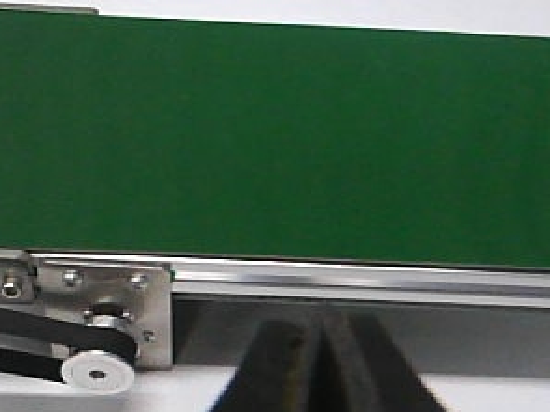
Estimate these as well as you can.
<question>Kindly provide the distance between pixel (291, 245) and pixel (135, 47). I need it in inches.</question>
<answer>5.5 in.</answer>
<question>From the camera, how far is pixel (28, 127), in inches?</question>
<answer>15.3 in.</answer>
<question>Looking at this photo, what's the depth of pixel (135, 47), in inches?</question>
<answer>16.9 in.</answer>
<question>What's the range from the camera to pixel (392, 125), in inches?</question>
<answer>15.6 in.</answer>
